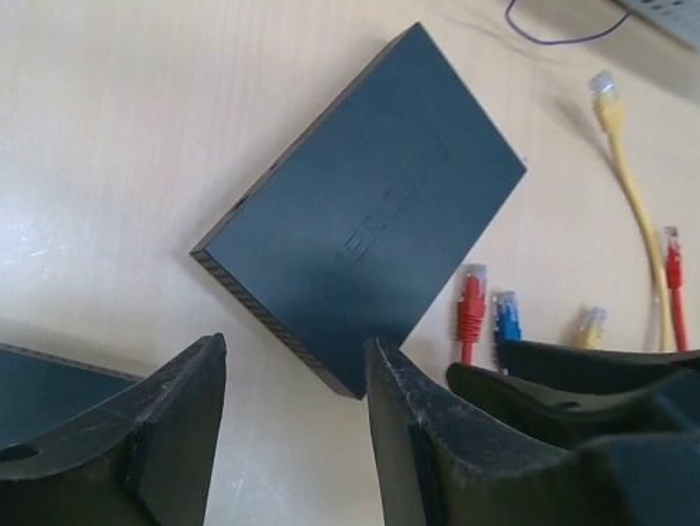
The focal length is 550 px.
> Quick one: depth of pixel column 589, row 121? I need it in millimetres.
373
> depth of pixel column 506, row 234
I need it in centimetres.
33.1
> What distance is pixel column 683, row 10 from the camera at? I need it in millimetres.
373
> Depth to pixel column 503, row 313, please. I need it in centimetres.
32.0
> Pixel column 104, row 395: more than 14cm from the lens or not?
Yes
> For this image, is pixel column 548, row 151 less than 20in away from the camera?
Yes
